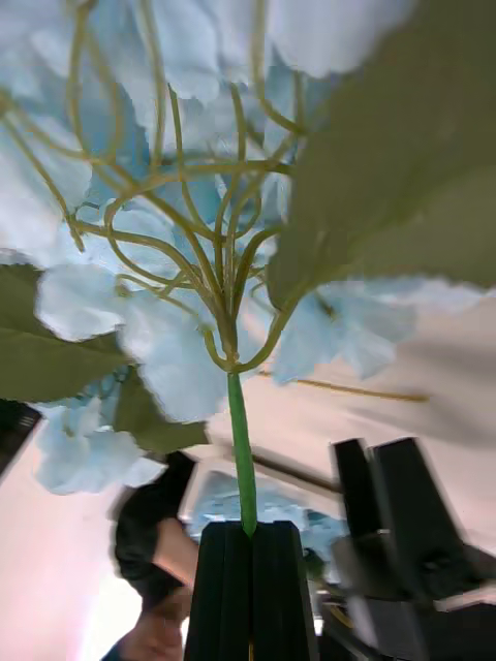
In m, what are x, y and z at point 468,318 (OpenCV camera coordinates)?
(0.081, -0.005, 0.144)

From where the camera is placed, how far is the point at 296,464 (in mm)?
472

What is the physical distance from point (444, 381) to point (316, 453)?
0.745ft

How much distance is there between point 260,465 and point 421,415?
382 mm

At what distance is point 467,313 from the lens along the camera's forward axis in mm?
142

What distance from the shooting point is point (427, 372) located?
186mm

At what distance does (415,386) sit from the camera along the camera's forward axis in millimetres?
202

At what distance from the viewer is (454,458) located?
265mm

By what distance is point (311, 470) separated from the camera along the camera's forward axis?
18.38 inches

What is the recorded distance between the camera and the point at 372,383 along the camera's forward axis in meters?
0.219

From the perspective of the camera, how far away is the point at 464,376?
177 millimetres

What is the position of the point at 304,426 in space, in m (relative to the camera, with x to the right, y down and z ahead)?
(0.050, 0.077, 0.331)

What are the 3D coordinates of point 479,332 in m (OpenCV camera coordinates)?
(0.087, 0.000, 0.149)

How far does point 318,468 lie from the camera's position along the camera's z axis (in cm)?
44.7
